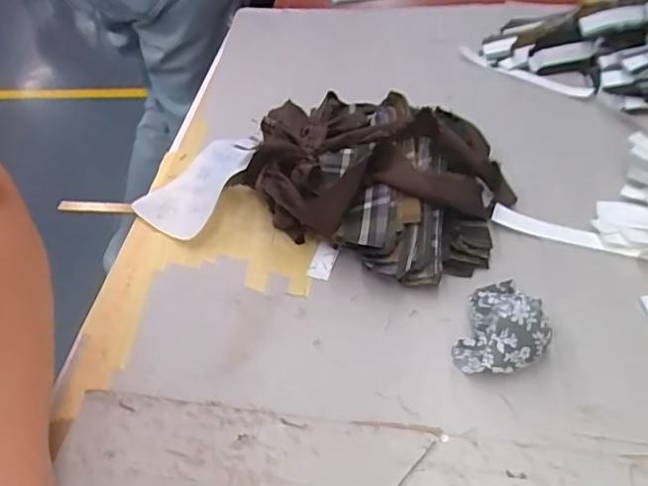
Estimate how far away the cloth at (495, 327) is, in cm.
30.9
